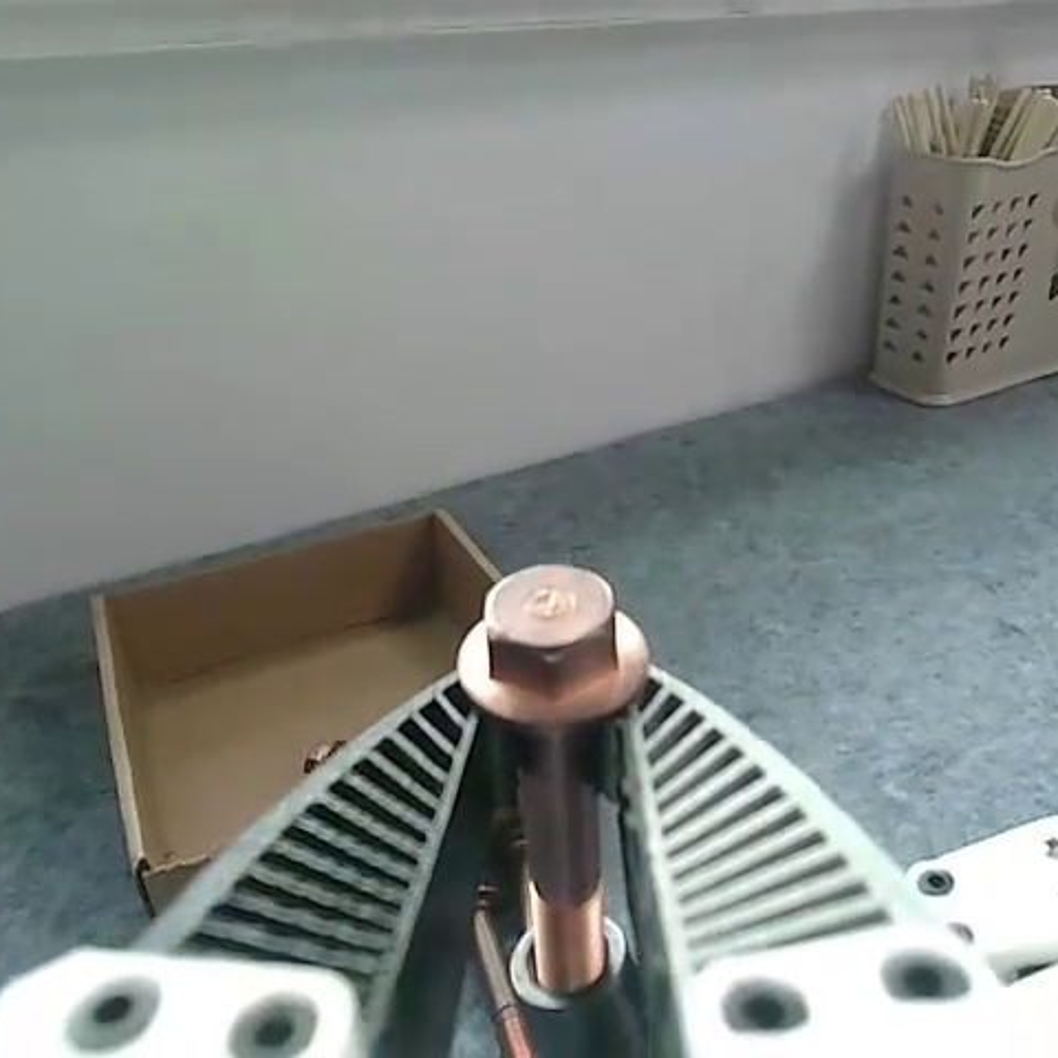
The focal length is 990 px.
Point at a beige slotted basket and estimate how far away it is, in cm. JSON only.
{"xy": [992, 241], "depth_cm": 61.5}
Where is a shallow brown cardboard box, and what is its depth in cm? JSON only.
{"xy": [236, 666], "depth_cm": 43.6}
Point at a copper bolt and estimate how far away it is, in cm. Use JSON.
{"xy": [556, 662], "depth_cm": 11.2}
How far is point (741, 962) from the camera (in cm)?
7.7
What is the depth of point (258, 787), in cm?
37.5
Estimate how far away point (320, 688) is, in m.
0.423
